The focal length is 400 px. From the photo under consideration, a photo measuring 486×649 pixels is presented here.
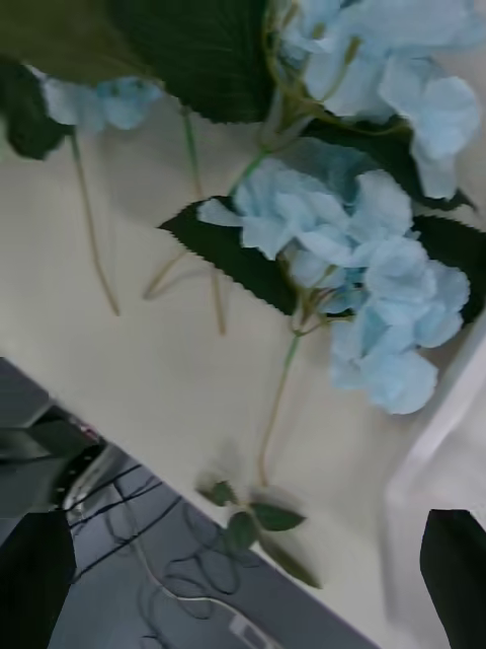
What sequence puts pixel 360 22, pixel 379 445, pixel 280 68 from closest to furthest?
pixel 360 22, pixel 280 68, pixel 379 445

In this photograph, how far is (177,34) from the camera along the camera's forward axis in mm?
172

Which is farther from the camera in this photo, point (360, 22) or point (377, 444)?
point (377, 444)

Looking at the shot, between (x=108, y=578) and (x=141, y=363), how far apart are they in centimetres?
215.6

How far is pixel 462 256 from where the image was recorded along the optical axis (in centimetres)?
24.2

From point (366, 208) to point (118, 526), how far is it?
206.4 centimetres

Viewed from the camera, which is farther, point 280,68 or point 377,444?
point 377,444

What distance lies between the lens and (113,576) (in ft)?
6.652

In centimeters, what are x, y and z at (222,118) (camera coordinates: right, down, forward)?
(-0.8, -10.2, 19.4)

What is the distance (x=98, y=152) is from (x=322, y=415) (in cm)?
31.0

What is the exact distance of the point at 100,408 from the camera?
47.3 cm

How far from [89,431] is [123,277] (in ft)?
1.647

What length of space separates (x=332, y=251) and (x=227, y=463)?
27.1 cm

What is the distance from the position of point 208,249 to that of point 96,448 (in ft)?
2.114

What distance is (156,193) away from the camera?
0.348 meters

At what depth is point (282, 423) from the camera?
13.75 inches

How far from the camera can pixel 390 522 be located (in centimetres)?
26.0

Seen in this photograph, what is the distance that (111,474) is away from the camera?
0.754m

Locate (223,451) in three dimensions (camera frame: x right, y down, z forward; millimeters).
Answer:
(-15, 125, 394)

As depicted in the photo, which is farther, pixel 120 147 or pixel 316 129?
pixel 120 147

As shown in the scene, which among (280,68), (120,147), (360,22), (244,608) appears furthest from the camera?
(244,608)

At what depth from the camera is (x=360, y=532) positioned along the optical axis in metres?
0.341

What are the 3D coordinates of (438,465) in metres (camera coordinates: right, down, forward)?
(0.146, 0.102, 0.287)
